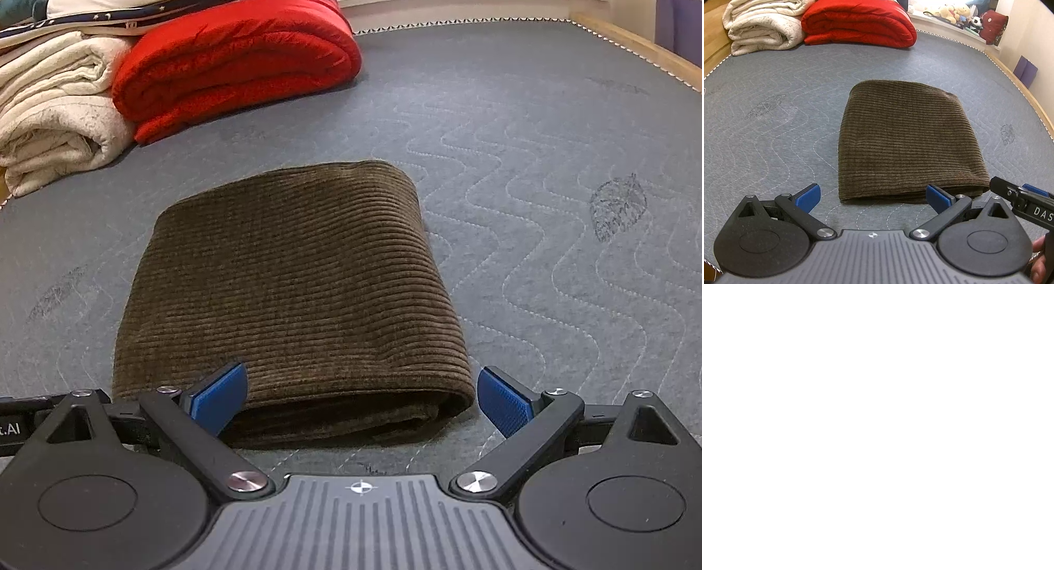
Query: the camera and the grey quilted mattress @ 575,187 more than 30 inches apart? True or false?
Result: False
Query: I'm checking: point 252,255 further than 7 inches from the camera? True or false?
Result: True
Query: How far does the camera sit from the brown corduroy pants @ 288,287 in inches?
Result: 11.7 inches
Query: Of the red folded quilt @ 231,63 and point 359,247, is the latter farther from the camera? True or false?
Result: False
